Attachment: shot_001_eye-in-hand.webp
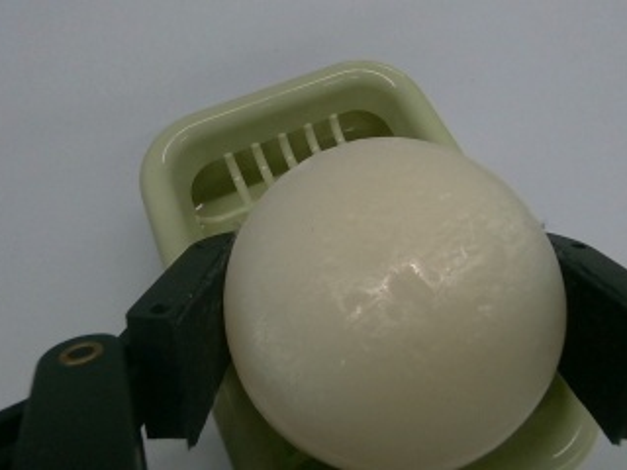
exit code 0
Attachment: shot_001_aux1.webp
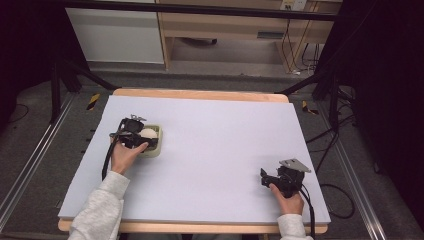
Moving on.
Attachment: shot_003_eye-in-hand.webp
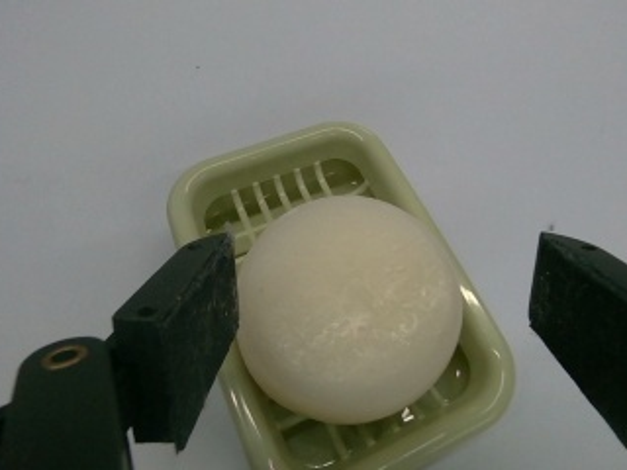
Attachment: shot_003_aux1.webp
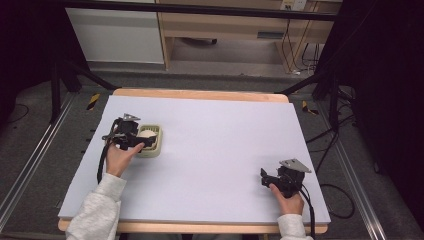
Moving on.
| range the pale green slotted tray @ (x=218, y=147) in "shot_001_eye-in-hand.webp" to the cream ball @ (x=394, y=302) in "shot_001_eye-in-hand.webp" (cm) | 8.1 |
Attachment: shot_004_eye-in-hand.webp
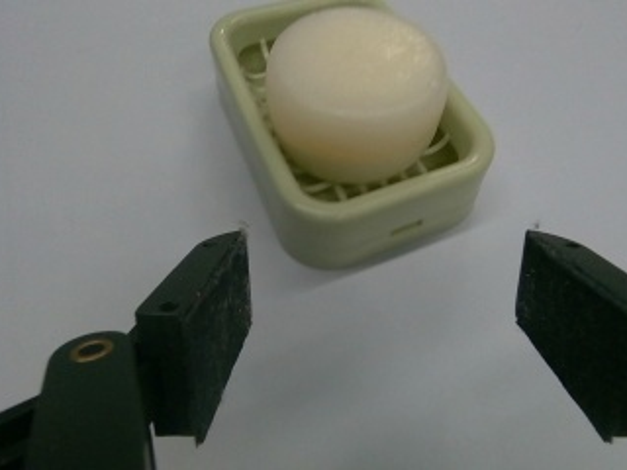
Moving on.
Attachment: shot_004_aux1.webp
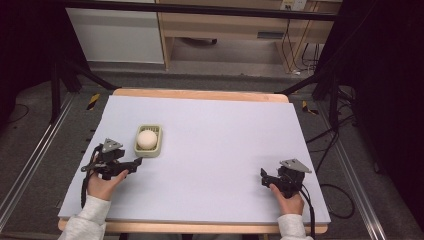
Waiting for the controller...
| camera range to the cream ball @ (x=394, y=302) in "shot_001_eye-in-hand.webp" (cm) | 6.7 |
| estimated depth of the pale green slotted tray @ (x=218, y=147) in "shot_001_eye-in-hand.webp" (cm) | 12.7 |
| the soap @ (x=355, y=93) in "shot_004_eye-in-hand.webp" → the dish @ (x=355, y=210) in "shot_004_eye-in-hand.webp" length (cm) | 3.9 |
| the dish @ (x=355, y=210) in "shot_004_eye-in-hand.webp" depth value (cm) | 14.0 |
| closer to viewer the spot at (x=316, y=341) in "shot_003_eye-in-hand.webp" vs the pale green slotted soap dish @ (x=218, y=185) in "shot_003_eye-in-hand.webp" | spot at (x=316, y=341) in "shot_003_eye-in-hand.webp" |
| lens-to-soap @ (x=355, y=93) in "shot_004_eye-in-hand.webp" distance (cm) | 14.1 |
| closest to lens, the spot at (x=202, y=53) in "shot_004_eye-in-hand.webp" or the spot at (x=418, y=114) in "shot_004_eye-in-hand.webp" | spot at (x=418, y=114) in "shot_004_eye-in-hand.webp" |
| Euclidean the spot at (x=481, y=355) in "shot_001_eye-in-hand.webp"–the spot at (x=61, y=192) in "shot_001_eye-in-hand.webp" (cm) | 14.5 |
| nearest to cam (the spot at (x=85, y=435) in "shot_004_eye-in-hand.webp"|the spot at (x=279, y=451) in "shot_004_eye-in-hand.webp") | spot at (x=85, y=435) in "shot_004_eye-in-hand.webp" |
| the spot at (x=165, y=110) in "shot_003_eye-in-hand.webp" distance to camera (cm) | 21.2 |
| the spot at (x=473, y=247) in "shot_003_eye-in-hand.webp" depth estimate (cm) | 17.9 |
